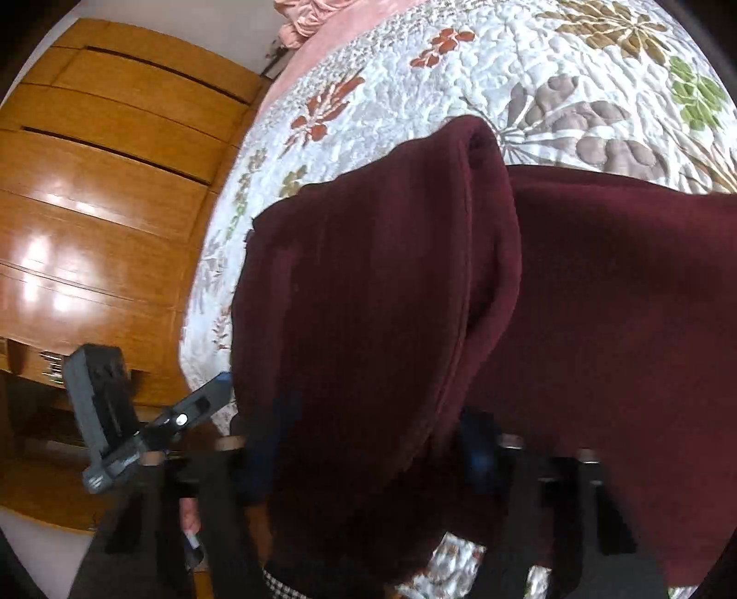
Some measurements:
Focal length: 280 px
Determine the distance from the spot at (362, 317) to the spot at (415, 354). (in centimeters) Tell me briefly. That's roughly 2.9 cm.
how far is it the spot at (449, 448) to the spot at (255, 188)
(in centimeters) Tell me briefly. approx 45.1 cm
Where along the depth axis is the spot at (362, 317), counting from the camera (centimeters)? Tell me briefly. Roughly 11.3 cm from the viewpoint.
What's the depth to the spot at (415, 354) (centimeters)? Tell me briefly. Depth: 9.4 cm.
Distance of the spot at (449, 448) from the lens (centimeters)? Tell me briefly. Approximately 9.3 cm.
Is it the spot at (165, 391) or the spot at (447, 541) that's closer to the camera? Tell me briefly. the spot at (447, 541)
